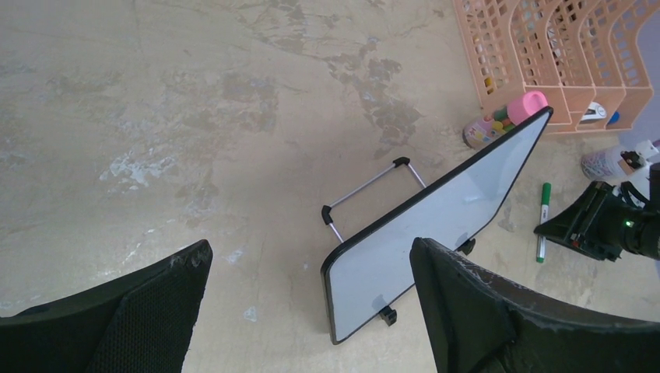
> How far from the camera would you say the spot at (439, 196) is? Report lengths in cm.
29.1 centimetres
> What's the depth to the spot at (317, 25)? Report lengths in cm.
50.1 centimetres
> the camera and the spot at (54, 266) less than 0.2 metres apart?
no
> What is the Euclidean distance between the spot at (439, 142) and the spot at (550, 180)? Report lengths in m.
0.239 metres
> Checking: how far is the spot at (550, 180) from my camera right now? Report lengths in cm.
59.7 centimetres
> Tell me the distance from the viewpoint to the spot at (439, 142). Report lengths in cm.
53.1 centimetres
